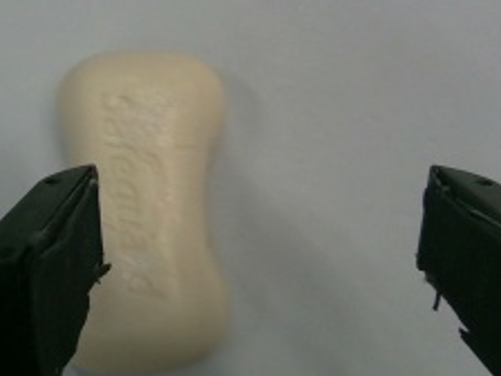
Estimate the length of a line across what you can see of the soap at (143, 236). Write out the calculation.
True size ≈ 9.2 cm
Edges: (141, 52), (145, 372)
Apparent size = √((145 - 141)² + (372 - 52)²) = 320 px
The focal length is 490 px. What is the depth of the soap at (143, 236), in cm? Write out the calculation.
Depth = focal length · true size / apparent size = 490 · 9.2 / 320 = 14.1 cm
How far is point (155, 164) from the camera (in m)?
0.135
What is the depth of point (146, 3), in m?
0.179
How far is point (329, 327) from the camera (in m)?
0.159
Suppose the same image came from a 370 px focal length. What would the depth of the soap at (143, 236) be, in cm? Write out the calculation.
Depth = focal length · true size / apparent size = 370 · 9.2 / 320 = 10.6 cm
